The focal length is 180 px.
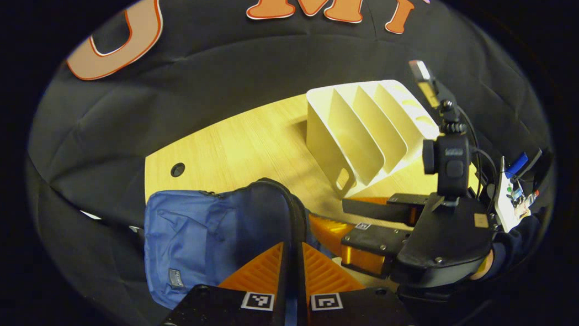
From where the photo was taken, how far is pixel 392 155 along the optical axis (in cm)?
43.6

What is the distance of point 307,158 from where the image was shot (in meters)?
0.526

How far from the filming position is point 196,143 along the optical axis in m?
0.565

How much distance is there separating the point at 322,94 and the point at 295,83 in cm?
22.2

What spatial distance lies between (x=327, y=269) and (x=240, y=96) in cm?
59.5

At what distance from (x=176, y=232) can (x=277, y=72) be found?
22.69 inches

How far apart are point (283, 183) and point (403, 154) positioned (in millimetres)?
339

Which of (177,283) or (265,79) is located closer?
(177,283)

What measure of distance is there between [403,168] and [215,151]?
2.022 feet

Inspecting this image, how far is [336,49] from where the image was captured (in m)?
0.494

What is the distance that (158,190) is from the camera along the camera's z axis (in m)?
0.455

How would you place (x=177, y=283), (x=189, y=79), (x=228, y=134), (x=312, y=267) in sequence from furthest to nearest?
1. (x=228, y=134)
2. (x=189, y=79)
3. (x=177, y=283)
4. (x=312, y=267)

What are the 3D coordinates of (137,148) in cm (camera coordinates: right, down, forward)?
(-53.7, -7.1, 45.0)

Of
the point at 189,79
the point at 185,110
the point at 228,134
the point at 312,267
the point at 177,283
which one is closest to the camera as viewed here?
the point at 312,267

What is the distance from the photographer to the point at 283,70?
19.92 inches

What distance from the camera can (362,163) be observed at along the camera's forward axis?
0.440 metres

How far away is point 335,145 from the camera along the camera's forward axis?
364 mm

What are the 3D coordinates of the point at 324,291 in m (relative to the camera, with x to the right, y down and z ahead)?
(0.019, 0.077, 0.069)

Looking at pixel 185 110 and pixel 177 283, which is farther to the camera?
pixel 185 110

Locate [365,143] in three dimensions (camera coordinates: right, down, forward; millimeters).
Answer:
(184, -57, 400)

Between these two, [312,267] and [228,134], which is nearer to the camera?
[312,267]

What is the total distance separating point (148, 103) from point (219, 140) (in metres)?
0.290

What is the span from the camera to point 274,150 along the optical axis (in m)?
0.544
